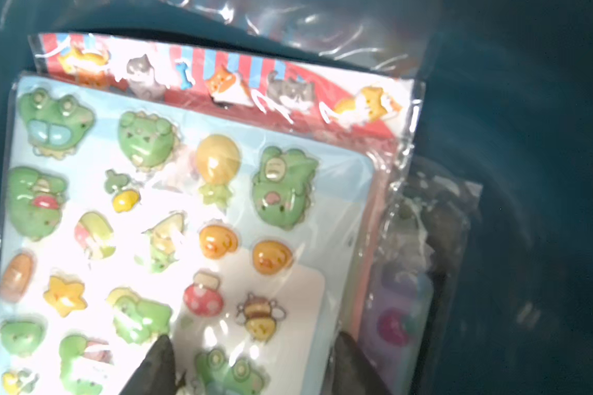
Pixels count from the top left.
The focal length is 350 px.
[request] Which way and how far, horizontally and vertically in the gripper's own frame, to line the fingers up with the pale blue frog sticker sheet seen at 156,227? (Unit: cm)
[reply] 2.8 centimeters left / 3.1 centimeters up
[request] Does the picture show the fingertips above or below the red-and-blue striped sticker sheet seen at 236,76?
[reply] Below
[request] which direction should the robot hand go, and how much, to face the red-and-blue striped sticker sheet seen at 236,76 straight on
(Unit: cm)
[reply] 0.6 centimeters left / 6.6 centimeters up
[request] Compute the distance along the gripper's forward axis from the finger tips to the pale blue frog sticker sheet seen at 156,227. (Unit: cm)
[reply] Around 1.2 centimeters
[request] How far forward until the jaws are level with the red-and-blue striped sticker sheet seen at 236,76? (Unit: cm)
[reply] Around 2.2 centimeters
